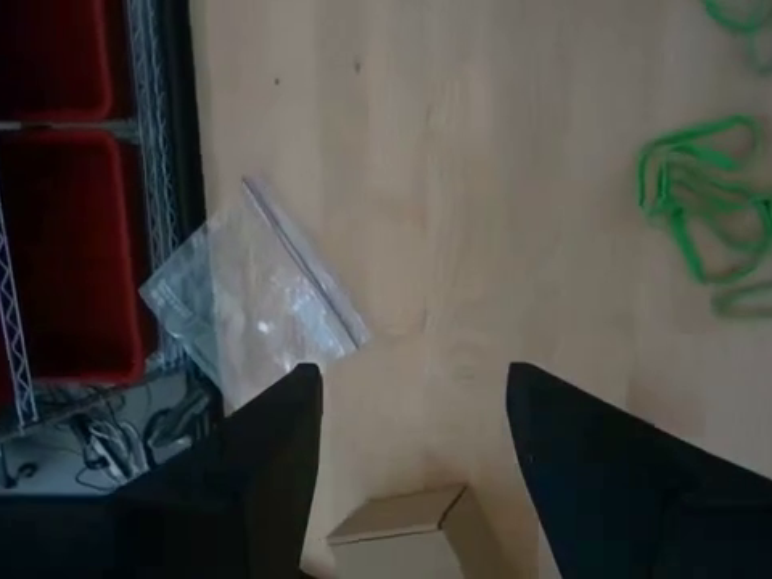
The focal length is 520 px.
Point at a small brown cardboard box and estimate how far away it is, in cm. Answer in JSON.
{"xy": [412, 536], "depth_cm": 33.8}
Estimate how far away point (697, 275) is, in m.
0.268
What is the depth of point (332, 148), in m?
0.372
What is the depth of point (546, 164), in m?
0.297
